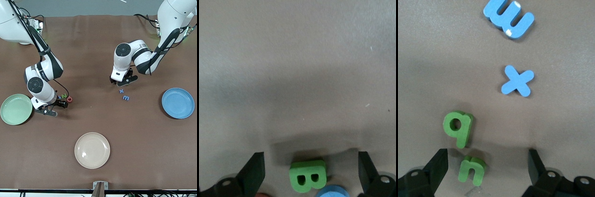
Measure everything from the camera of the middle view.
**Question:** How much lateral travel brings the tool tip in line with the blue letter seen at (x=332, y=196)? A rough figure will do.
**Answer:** 2 centimetres to the right

